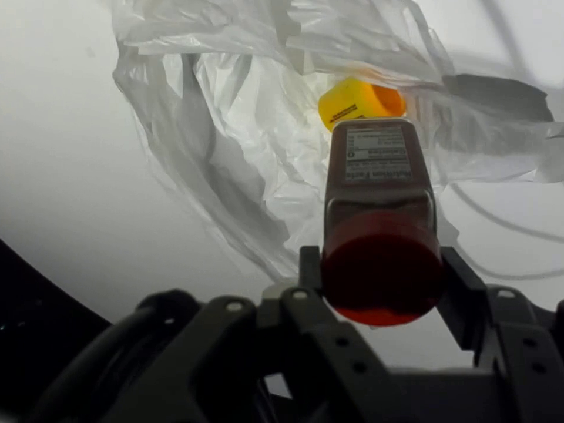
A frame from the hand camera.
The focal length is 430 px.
**Report the point-to-point distance between the spot at (349, 317) and the spot at (291, 299). In cm, please.**
around 3.5 cm

**Say the depth of the spot at (543, 94). In cm, please.**
around 32.4 cm

**30 cm: is the spot at (440, 255) farther than that from the camera?**
no

**Distance, the spot at (187, 405) to the spot at (440, 255) in cm?**
around 10.7 cm

**Judge whether the spot at (241, 218) lies more than 100 cm away from the camera.**
no

